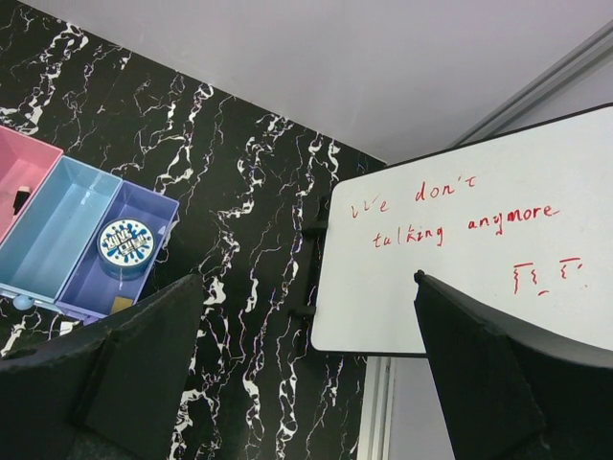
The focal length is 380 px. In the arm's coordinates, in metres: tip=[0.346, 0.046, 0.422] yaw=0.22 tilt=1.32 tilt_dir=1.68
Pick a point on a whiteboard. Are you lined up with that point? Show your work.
Whiteboard: at (531, 191)
Where the gripper would land if lowered vertically: (189, 367)
Offset right in the picture ≈ 0.341 m
Offset up in the picture ≈ 0.186 m
Picture right, in the arm's axes = (cos(yaw), sin(yaw)) = (cos(0.22), sin(0.22)) = (0.976, 0.218)
Picture up, in the arm's axes = (-sin(yaw), cos(yaw)) = (-0.218, 0.976)
Move = offset right × picture right + offset up × picture up = 0.341 × (0.976, 0.218) + 0.186 × (-0.218, 0.976) = (0.292, 0.256) m
Target = tip + move = (0.346, 0.046) + (0.292, 0.256) = (0.638, 0.302) m
Distance to move = √(0.292² + 0.256²) = 0.388 m
Lined up (within 0.02 m)? 0.388 ≥ 0.02, so no
